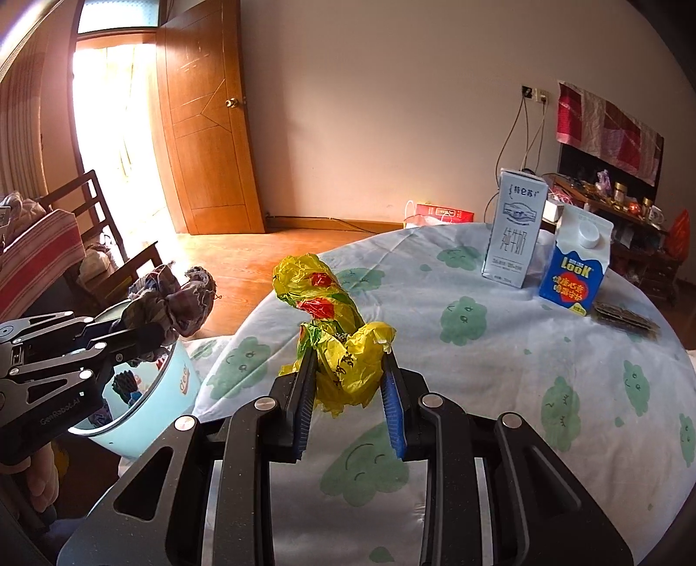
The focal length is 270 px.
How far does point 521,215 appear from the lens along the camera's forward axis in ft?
0.767

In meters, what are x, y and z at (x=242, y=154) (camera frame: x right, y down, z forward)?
(-0.665, -0.859, 1.527)

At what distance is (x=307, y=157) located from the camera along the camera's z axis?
1582mm

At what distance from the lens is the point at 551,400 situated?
0.154 meters

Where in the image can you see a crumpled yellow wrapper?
(335, 330)

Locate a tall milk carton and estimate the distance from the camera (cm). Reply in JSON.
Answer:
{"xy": [515, 235], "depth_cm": 25.0}

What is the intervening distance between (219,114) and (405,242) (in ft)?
5.651

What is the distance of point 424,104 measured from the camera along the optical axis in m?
1.211

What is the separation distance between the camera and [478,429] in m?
0.065

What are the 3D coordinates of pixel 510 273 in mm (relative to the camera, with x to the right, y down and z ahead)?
(196, -15, 272)

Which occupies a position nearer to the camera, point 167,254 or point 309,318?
point 309,318

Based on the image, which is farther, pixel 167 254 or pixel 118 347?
pixel 167 254

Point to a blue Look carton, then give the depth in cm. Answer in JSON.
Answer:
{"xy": [573, 265], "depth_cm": 21.5}

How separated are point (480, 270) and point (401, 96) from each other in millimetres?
1395

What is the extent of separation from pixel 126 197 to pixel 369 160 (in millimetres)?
3007

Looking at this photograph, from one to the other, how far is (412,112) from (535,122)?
0.742m

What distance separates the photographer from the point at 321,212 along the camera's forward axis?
1.802 meters

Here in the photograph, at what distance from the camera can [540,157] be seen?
113.0cm

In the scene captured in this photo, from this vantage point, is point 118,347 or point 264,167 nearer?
point 118,347

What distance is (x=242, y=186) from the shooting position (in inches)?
65.90
